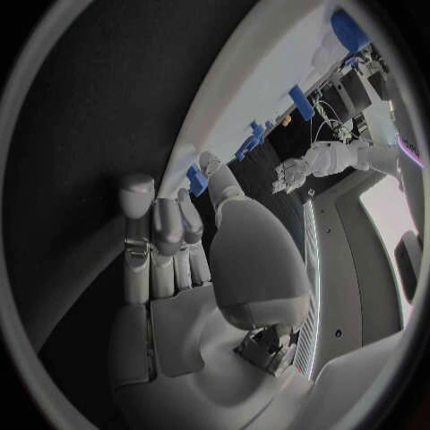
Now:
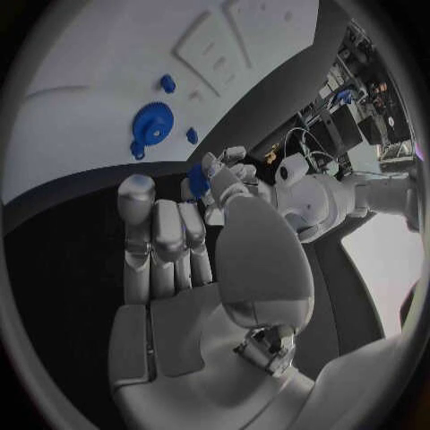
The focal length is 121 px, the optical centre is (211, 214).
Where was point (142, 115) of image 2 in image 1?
[249, 140]
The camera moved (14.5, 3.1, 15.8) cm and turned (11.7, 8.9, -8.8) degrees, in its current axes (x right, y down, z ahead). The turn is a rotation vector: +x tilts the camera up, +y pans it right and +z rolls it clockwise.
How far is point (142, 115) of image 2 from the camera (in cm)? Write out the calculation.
Match in image 1: (249, 140)
Lens distortion: too large to triangulate
Estimated depth ≈ 11.6 cm
